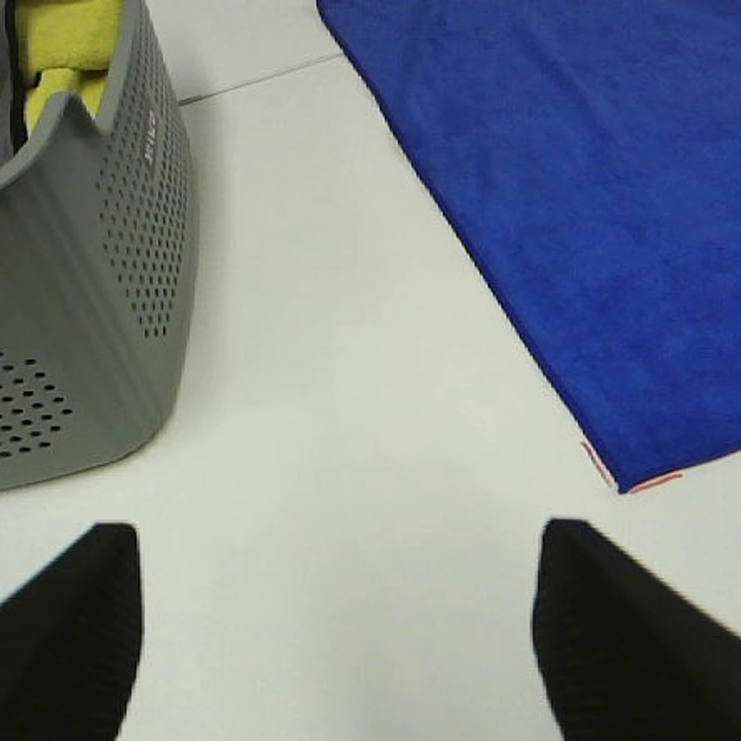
In the plane perpendicular to the gripper's axis, the tool must move to align with the yellow-green cloth at x=80, y=42 by one hundred forty-one millimetres left and seventy-six millimetres up.
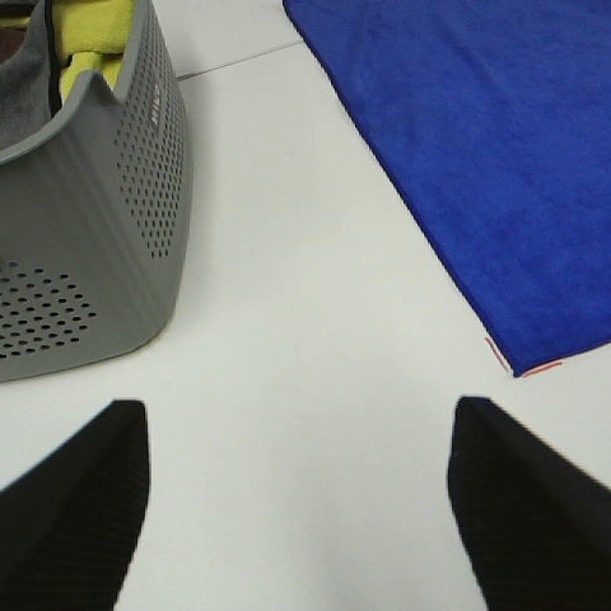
In the plane perpendicular to the gripper's axis, the tool must move to align with the yellow-green cloth at x=103, y=32 by one hundred forty millimetres left and seventy-six millimetres up.
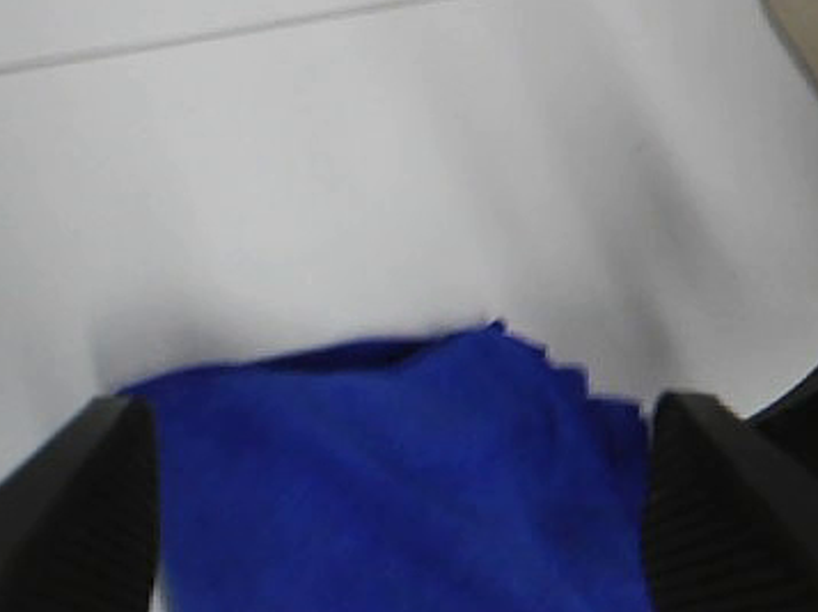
In the plane perpendicular to the gripper's axis, the tool must move to align with the towel at x=406, y=542 by five millimetres right and one hundred fifty-two millimetres down.
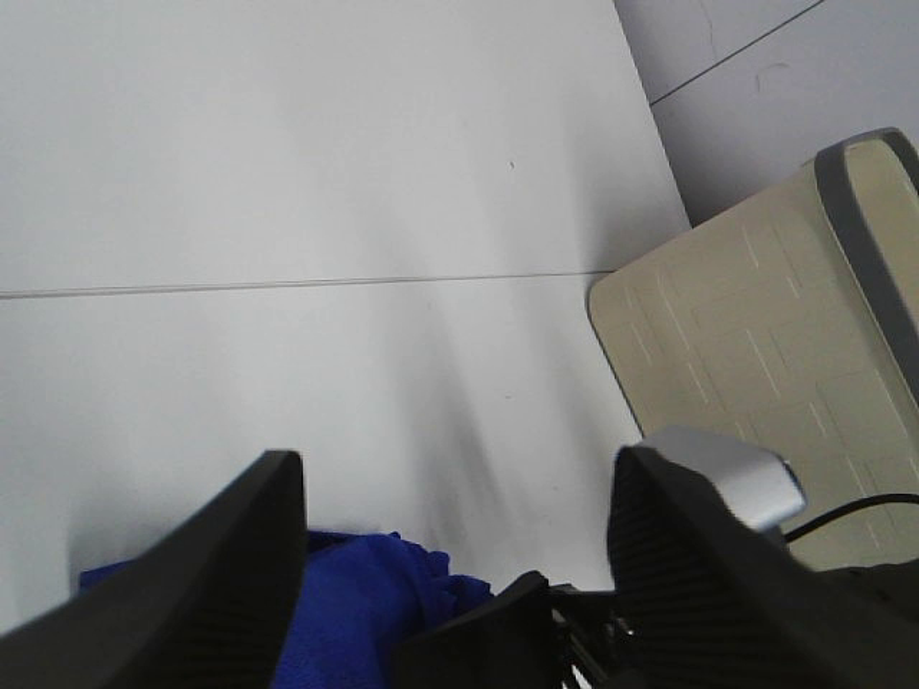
In the plane perpendicular to the gripper's axis, the tool must move to align with the towel at x=365, y=590 by thirty-eight millimetres left and one hundred fifty-five millimetres down.
